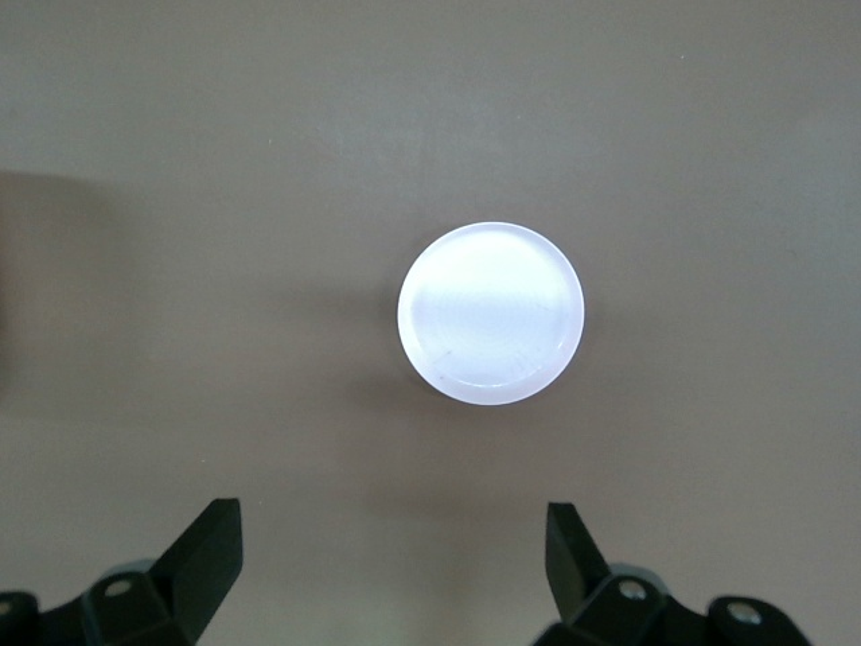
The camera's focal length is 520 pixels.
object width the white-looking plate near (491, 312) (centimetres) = 18.5
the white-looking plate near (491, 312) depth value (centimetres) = 53.2
